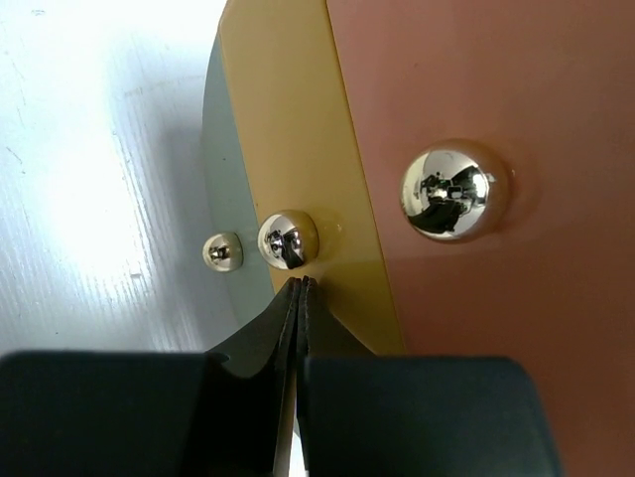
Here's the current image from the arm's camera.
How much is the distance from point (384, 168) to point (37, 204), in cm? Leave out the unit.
20.9
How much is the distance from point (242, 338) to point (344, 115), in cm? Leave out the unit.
7.0
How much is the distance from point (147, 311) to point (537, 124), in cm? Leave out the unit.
23.2
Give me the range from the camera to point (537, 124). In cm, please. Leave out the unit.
7.4
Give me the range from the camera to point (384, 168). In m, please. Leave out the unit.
0.106
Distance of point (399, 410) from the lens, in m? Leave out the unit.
0.031
